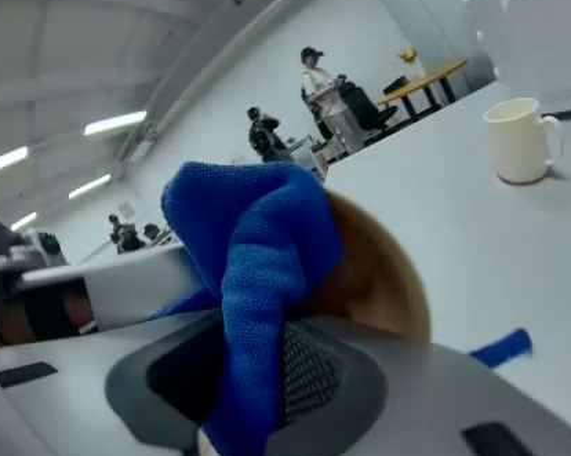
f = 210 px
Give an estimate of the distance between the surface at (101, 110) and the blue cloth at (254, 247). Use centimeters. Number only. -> 486.3
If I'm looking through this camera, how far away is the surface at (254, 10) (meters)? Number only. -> 2.208
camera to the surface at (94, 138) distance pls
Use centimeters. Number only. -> 304.7
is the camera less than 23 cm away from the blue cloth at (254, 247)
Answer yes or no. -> Yes
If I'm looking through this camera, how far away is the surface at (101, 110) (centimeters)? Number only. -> 268.1
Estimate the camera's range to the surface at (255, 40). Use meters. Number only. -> 2.751
